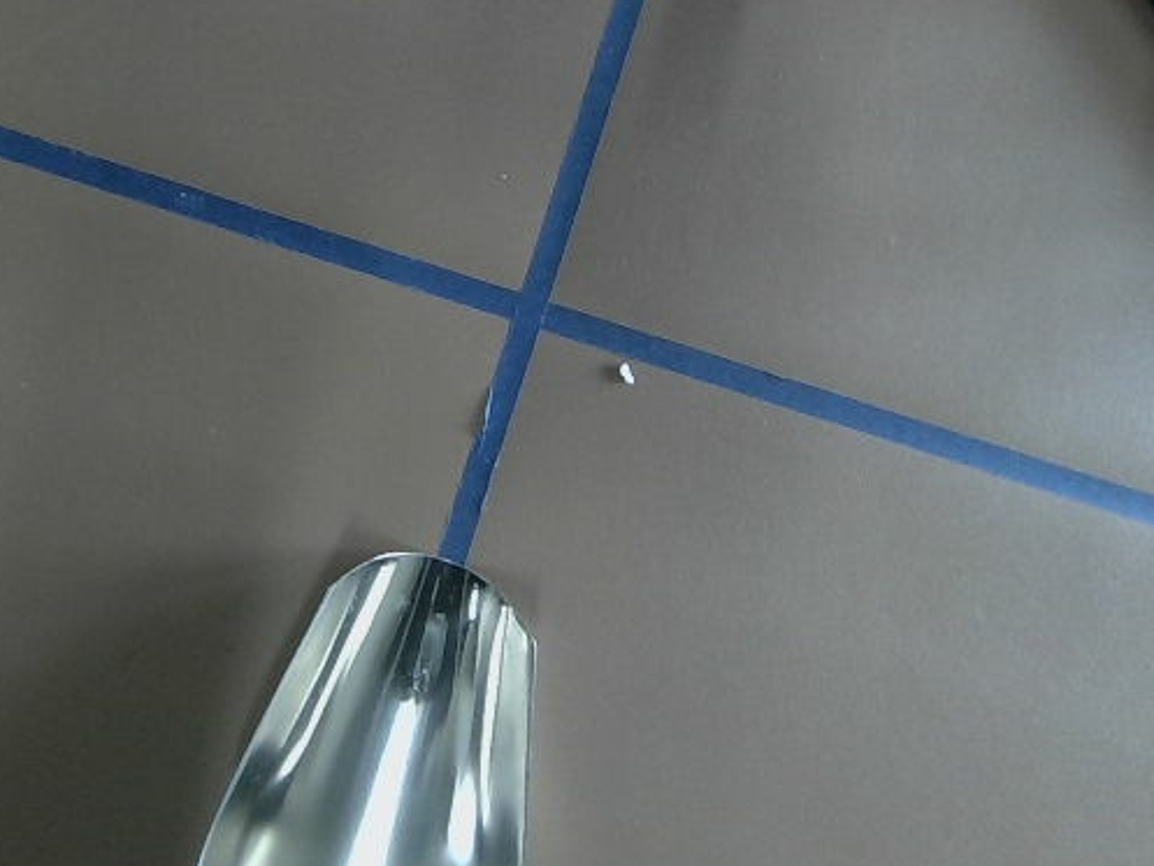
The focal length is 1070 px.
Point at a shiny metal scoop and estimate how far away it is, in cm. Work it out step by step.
Pixel: (379, 781)
Opposite edges: (258, 725), (528, 725)
Size in the image = 528 - 258 = 270 px
True size ≈ 8.7 cm
Depth = focal length * true size / size in the image = 1070 * 8.7 / 270 = 34.5 cm
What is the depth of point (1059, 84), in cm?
38.3
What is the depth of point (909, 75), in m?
0.379
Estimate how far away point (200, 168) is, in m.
0.359
